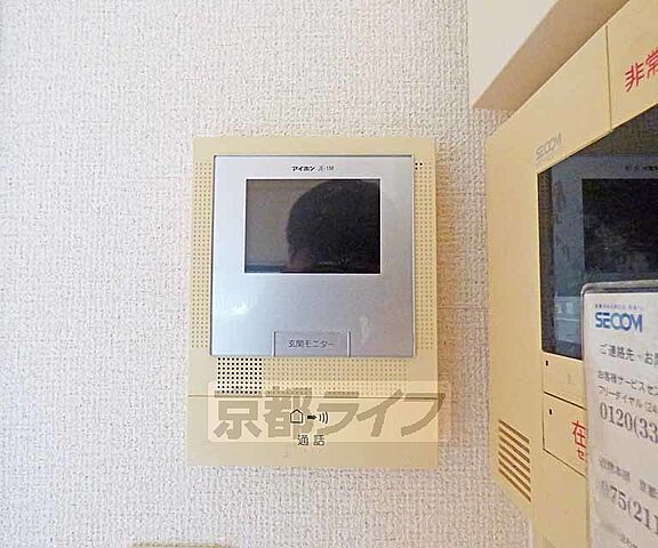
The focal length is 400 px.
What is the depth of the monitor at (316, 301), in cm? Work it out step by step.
Opposite edges: (314, 136), (314, 467)
True size ≈ 20.0 cm
Size in the image = 467 - 136 = 331 px
Depth = focal length · true size / size in the image = 400 · 20.0 / 331 = 24.2 cm
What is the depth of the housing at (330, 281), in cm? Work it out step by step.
Opposite edges: (316, 136), (316, 467)
True size ≈ 20.0 cm
Size in the image = 467 - 136 = 331 px
Depth = focal length · true size / size in the image = 400 · 20.0 / 331 = 24.2 cm
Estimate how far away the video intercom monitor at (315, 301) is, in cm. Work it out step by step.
Opposite edges: (315, 136), (315, 467)
True size ≈ 20.0 cm
Size in the image = 467 - 136 = 331 px
Depth = focal length · true size / size in the image = 400 · 20.0 / 331 = 24.2 cm
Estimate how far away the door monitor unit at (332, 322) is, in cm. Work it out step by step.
Opposite edges: (315, 138), (315, 467)
True size ≈ 19.9 cm
Size in the image = 467 - 138 = 329 px
Depth = focal length · true size / size in the image = 400 · 19.9 / 329 = 24.2 cm
